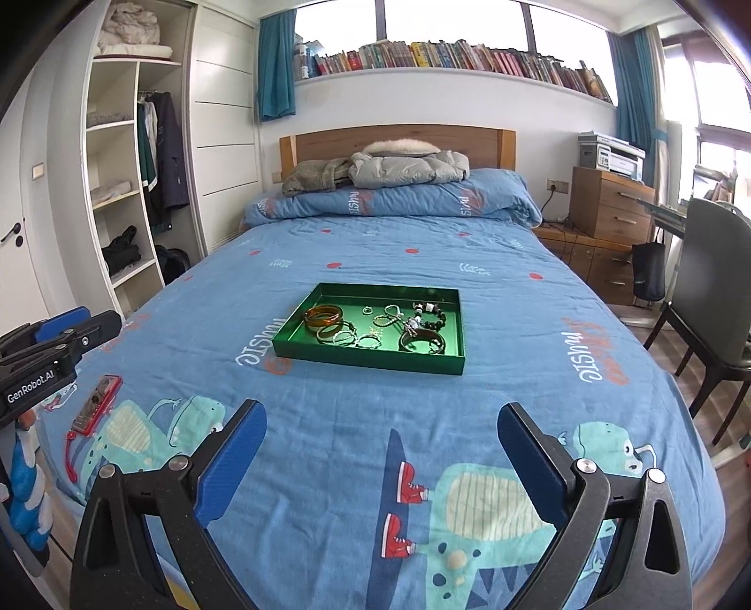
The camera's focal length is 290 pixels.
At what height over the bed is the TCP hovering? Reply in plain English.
To bring its tips level with the bed, the hand must descend 190 millimeters.
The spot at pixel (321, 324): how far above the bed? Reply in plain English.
Measured up from the bed, the spot at pixel (321, 324) is at 17 millimeters.
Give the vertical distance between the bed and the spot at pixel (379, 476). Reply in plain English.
Measured up from the bed, the spot at pixel (379, 476) is at 0 millimeters.
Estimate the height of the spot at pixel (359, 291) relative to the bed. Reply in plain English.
Relative to the bed, the height of the spot at pixel (359, 291) is 18 millimeters.
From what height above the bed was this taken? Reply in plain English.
The lens's height over the bed is 289 millimeters.
